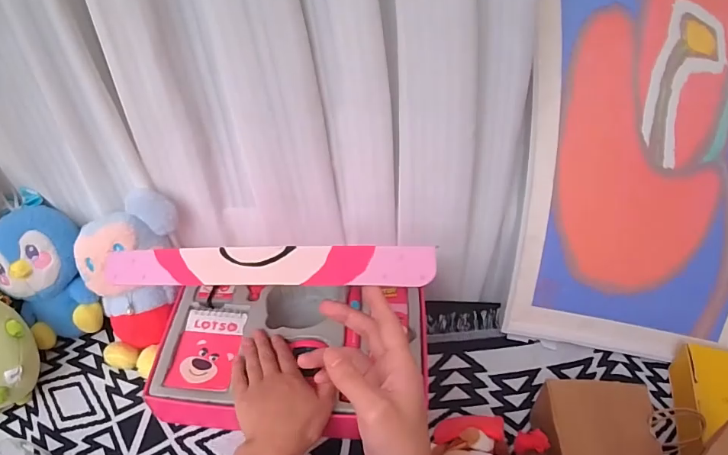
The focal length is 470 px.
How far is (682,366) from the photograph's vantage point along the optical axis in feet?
1.612

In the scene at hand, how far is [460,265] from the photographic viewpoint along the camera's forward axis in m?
0.599

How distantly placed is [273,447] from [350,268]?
0.559 feet

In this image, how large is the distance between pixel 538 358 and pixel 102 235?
574mm

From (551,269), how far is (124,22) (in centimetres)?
54.3

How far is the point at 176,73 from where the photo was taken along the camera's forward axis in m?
0.443

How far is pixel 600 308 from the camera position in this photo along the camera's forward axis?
55.8 centimetres

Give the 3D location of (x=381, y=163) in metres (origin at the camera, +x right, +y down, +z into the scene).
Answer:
(0.021, -0.071, 0.517)

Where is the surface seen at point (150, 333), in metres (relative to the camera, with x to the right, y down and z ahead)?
(-0.270, 0.130, 0.537)

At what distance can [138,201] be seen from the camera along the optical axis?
1.667 ft

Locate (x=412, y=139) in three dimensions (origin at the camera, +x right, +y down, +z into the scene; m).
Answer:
(0.053, -0.093, 0.487)

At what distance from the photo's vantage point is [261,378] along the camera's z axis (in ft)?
1.490

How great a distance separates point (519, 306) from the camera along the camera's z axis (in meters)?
0.572

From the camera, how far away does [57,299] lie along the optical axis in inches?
21.14

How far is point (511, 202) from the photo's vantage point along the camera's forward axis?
54.7 centimetres

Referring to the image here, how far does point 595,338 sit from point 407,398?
0.383 metres
